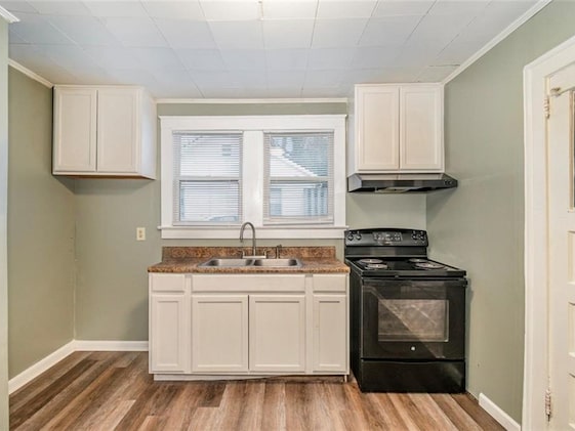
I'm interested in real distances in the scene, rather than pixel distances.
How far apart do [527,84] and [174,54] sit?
2.13 metres

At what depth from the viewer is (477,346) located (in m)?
2.24

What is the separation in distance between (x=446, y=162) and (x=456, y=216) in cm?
46

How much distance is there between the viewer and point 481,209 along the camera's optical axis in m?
2.19

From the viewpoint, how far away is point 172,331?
2.39m

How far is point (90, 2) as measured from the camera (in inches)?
64.0

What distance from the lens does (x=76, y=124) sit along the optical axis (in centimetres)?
264

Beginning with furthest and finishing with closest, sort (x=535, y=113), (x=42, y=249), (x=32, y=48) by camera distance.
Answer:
(x=42, y=249)
(x=32, y=48)
(x=535, y=113)

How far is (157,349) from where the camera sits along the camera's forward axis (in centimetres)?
239

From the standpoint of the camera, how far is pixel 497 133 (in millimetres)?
2018

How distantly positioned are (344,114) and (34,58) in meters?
2.45

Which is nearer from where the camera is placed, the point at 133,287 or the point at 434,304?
the point at 434,304

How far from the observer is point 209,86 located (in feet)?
8.91

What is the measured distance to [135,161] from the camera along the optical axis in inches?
105

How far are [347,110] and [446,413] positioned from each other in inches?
97.4

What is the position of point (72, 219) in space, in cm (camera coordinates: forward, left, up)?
(295, 201, -4)

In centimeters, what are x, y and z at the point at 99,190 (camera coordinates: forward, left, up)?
(298, 177, 23)

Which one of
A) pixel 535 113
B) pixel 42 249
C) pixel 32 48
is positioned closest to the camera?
pixel 535 113

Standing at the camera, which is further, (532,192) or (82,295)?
(82,295)

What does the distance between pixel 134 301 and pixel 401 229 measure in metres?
2.59

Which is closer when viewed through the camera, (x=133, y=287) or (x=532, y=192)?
(x=532, y=192)

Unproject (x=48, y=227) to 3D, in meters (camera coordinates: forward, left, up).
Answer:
(2.65, 2.01, -0.10)

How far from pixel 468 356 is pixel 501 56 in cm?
200
